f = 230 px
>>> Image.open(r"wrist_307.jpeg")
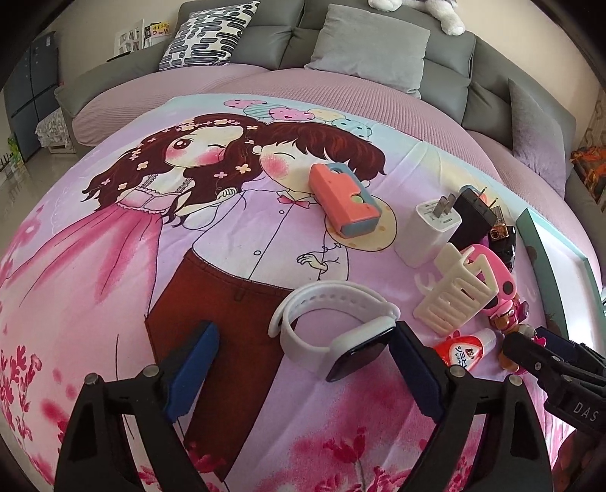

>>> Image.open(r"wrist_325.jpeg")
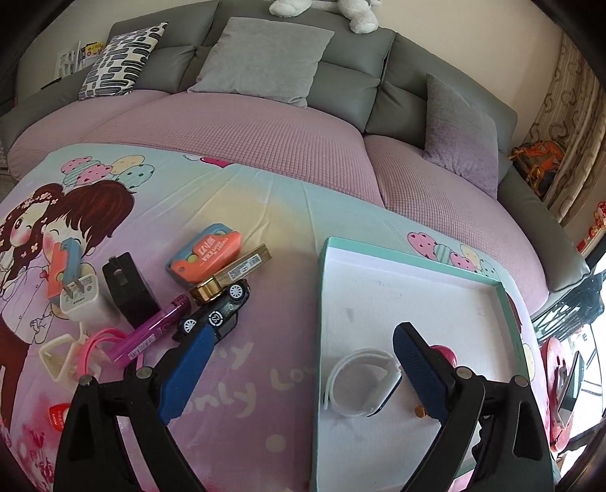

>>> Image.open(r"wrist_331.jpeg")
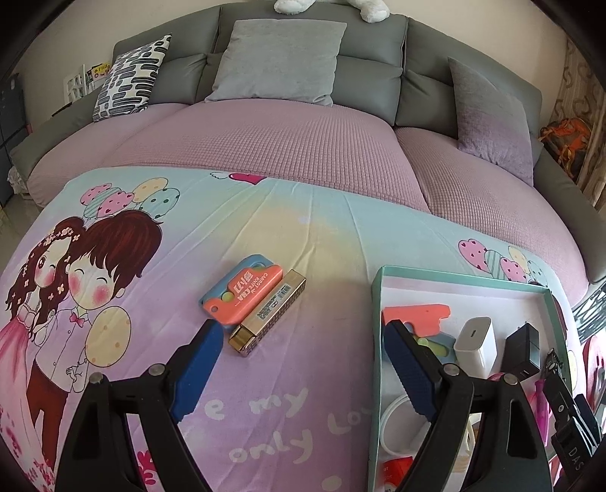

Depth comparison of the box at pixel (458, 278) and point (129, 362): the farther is the box at pixel (458, 278).
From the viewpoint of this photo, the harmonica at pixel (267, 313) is 7 in away.
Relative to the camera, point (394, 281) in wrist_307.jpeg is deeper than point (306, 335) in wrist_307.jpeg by 1 in.
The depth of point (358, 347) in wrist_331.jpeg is 7 in.
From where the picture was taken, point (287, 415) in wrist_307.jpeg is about 4 in away.
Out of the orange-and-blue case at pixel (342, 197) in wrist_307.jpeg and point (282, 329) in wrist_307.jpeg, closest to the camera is point (282, 329) in wrist_307.jpeg.
